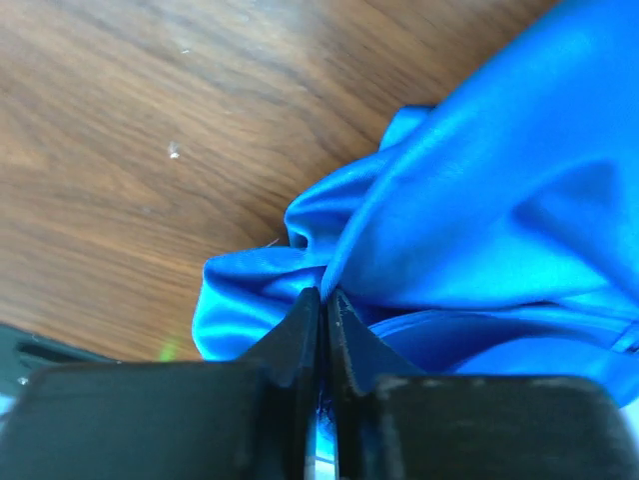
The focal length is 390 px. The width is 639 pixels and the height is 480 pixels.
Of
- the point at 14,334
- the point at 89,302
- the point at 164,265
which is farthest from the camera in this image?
the point at 14,334

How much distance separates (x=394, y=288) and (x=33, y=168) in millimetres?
166

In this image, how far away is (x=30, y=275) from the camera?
22.7 cm

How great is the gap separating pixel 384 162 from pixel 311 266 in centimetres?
5.1

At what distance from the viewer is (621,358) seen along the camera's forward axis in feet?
0.641

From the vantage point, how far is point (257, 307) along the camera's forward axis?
166 millimetres

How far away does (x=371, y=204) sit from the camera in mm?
142

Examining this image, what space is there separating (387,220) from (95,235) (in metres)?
0.150

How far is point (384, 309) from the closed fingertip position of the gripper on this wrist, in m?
0.036

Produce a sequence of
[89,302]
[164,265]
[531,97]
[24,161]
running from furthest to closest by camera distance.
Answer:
[89,302], [164,265], [24,161], [531,97]

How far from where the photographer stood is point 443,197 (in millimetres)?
142

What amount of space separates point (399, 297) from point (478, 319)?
40 millimetres

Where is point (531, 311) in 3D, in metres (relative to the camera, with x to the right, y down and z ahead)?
(0.092, 0.029, 0.175)

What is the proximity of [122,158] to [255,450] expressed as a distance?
15.9 cm

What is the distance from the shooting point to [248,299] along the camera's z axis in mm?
167

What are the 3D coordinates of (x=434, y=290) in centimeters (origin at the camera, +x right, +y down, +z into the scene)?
(4.5, 1.9, 16.6)

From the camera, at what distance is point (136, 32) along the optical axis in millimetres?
127

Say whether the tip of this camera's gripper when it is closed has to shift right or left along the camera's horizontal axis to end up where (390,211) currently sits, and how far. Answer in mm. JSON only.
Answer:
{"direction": "right", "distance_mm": 25}

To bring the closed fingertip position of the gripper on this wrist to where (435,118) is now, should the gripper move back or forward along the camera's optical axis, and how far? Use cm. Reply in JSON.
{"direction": "back", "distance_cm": 2.0}

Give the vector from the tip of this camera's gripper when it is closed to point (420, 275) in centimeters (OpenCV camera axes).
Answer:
(4.0, -0.6, 1.3)

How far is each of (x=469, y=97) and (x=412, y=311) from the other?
9.2 centimetres

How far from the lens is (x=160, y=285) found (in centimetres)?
22.4

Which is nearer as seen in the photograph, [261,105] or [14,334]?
[261,105]

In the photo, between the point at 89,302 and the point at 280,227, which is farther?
the point at 89,302

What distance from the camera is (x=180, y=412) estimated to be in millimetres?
31

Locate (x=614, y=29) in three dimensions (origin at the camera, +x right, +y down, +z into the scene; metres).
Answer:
(0.082, -0.062, 0.111)

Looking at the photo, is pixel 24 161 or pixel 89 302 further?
pixel 89 302
